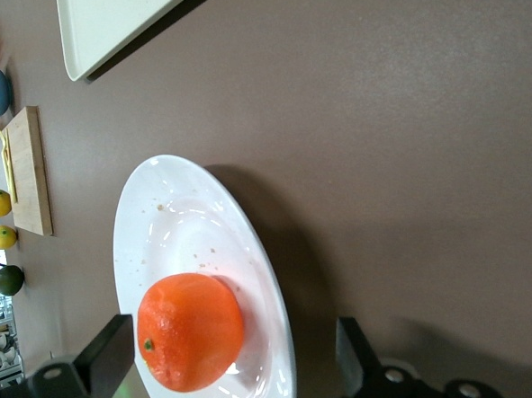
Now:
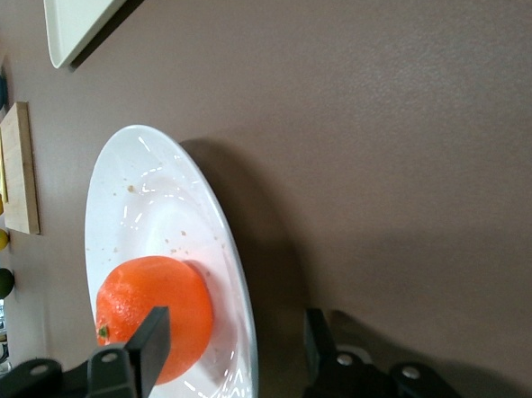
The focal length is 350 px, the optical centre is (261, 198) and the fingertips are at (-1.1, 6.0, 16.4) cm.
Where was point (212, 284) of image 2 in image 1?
[242, 298]
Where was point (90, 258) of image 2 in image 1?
[118, 268]
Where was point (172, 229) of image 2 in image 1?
[201, 246]
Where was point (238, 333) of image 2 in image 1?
[271, 341]
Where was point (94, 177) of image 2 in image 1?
[123, 195]
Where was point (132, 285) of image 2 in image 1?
[175, 304]
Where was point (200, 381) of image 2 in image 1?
[233, 385]
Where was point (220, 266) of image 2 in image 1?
[251, 282]
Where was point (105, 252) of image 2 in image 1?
[133, 264]
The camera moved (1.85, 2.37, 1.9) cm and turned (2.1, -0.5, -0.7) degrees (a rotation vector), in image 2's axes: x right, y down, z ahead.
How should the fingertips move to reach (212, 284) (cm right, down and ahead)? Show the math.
Same point in image 1: (242, 298)
Lens distortion: small
With the camera's turn undone = (242, 298) rotated by (-2.1, 0.5, 0.7) degrees = (244, 312)
Shift in x = 244 − 212 = 32 px
Pixels from centre = 244 − 261 = -17 px
Depth = (focal length × move right − pixels from centre × move ahead) / shift = (350 × 1.85 − (-17) × 1.9) / 32 = (647.5 − (-32.3)) / 32 = 679.8 / 32 = 21.2 cm
Right of the camera = (x − centre x) × depth / focal length = (212 − 261) × 21.2 / 350 = -3.0 cm
Down from the camera = (y − centre y) × depth / focal length = (284 − 198) × 21.2 / 350 = 5.2 cm
Offset = (right, down, depth) − fingertips = (-3.0, 5.2, 21.2) − (-1.1, 6.0, 16.4) = (-1.9, -0.8, 4.8) cm
Between the fingers? no
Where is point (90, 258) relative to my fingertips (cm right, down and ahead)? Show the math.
Same point in image 1: (118, 268)
Lens distortion: small
With the camera's turn undone = (118, 268) rotated by (-2.1, 0.5, 0.7) degrees = (120, 279)
Shift in x = 120 − 90 = 30 px
Pixels from centre = 120 − 261 = -141 px
Depth = (focal length × move right − pixels from centre × move ahead) / shift = (350 × 1.85 − (-141) × 1.9) / 30 = (647.5 − (-267.9)) / 30 = 915.4 / 30 = 30.5 cm
Right of the camera ≈ -15.1 cm
Down from the camera ≈ 5.3 cm
Offset = (right, down, depth) − fingertips = (-15.1, 5.3, 30.5) − (-1.1, 6.0, 16.4) = (-14.0, -0.7, 14.1) cm
Between the fingers? no
